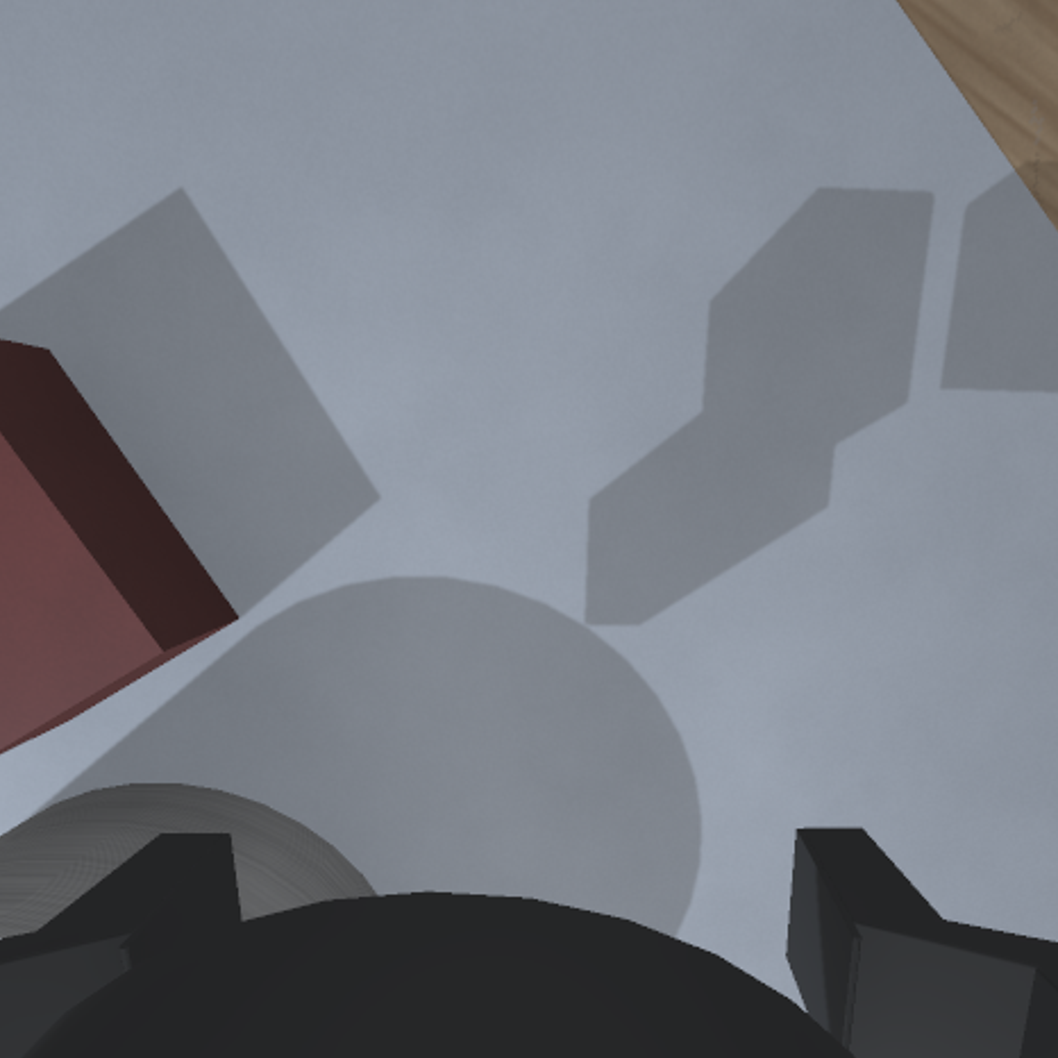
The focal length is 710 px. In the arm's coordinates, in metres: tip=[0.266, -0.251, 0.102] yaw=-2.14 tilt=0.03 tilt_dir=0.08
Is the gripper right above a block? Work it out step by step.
Block: at (69, 557)
Going straight down, the gripper lands at: (544, 765)
Gap right in the image ≈ -0.072 m
Gap up in the image ≈ 0.047 m
Image right, in the arm's axes = (cos(yaw), sin(yaw)) = (cos(-2.14), sin(-2.14)) = (-0.539, -0.842)
Image up, in the arm's axes = (-sin(yaw), cos(yaw)) = (0.842, -0.539)
Move = gap right * image right + gap up * image up = -0.072 * (-0.539, -0.842) + 0.047 * (0.842, -0.539) = (0.078, 0.035) m
New position = tip + move = (0.266, -0.251) + (0.078, 0.035) = (0.344, -0.216) m
Length of the move = sqrt(0.078^2 + 0.035^2) = 0.085 m
Lined up (within 0.02 m)? 0.085 >= 0.02, so no
